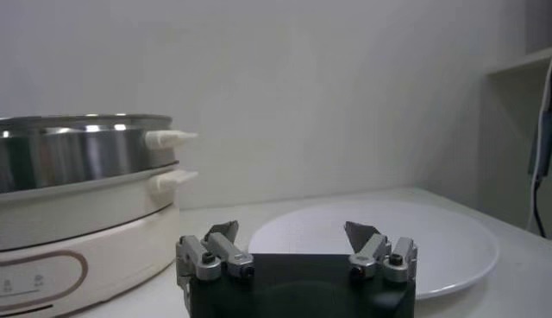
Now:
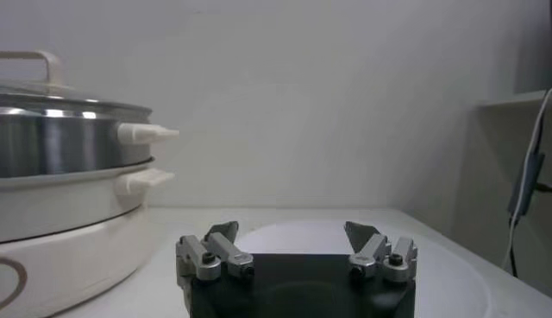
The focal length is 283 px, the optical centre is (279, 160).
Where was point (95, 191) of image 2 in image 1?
[131, 191]
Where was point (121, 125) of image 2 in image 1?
[147, 133]
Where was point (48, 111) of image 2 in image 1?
[87, 127]
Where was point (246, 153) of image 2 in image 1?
[262, 148]
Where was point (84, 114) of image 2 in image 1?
[115, 127]
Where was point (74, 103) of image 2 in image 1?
[106, 118]
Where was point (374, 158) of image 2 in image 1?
[387, 138]
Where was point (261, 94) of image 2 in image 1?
[270, 91]
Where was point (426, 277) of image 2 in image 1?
[441, 241]
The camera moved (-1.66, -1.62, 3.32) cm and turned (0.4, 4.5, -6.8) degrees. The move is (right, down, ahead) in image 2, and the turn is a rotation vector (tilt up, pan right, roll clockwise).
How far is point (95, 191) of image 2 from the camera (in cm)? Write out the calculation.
Same point in image 1: (131, 191)
Lens distortion: small
With the camera's turn undone = (131, 191) rotated by (-0.4, -4.5, 6.8) degrees = (98, 175)
Disparity in y = 175 - 191 = -16 px
Pixels from centre = 175 - 160 = 15 px
Depth = (focal length * move down - pixels from centre * move ahead) / disparity = (283 * (-1.62) - 15 * 3.32) / (-16) = (-458.46 - 49.8) / (-16) = -508.26 / (-16) = 31.8 cm
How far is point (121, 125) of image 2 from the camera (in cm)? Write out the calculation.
Same point in image 1: (147, 133)
Lens distortion: small
With the camera's turn undone = (147, 133) rotated by (-0.4, -4.5, 6.8) degrees = (123, 117)
Disparity in y = 117 - 125 = -8 px, too small to triangulate
Estimated depth: about 33.1 cm
